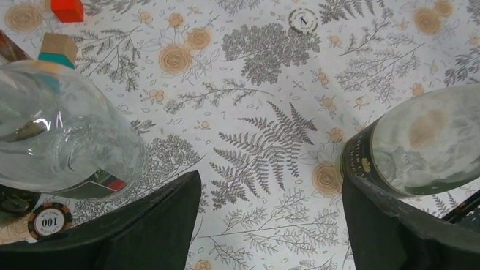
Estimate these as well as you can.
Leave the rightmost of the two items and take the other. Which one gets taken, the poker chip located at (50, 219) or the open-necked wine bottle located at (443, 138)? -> The poker chip
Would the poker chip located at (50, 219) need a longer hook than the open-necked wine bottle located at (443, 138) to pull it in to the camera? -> Yes
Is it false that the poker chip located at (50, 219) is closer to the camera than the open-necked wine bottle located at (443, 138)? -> Yes
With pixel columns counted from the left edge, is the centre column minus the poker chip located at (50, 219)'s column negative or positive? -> Positive
